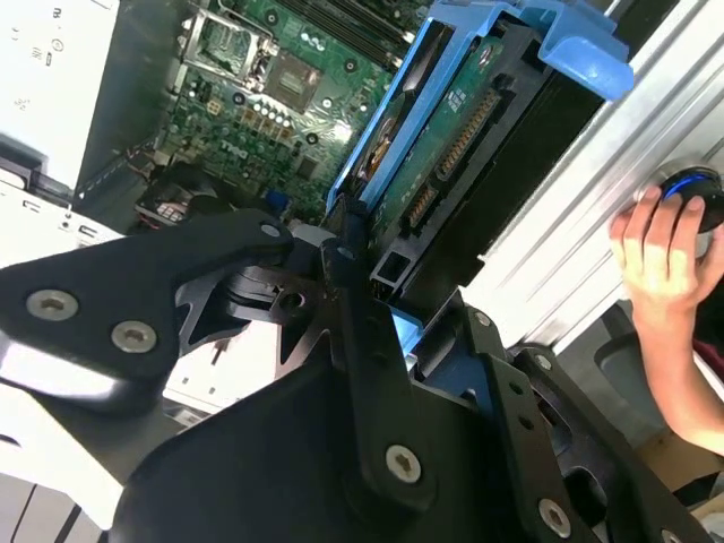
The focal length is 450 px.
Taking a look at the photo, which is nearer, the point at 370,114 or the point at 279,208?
the point at 370,114

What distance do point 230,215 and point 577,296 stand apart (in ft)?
1.745

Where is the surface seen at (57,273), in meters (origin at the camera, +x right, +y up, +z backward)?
(-0.048, -0.001, -0.070)

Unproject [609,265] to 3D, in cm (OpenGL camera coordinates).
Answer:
(29.0, 0.5, -52.0)

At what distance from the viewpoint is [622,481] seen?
0.288 feet

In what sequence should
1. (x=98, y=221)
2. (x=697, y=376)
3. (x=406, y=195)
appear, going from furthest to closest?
(x=697, y=376)
(x=98, y=221)
(x=406, y=195)

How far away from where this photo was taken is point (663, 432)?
6.501 ft

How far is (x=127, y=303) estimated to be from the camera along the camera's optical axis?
72 mm

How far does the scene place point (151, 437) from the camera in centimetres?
6.4

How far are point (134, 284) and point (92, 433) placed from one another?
0.082 ft

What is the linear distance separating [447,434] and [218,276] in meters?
0.055

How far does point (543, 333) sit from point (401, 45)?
0.395 m

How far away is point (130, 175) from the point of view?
0.367 m

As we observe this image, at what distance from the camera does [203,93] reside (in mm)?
402

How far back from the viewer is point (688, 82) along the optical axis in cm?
41.1

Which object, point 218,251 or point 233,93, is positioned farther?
point 233,93

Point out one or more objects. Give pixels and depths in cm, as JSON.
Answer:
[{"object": "disk", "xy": [453, 126], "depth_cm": 11.4}]

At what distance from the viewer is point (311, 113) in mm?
413
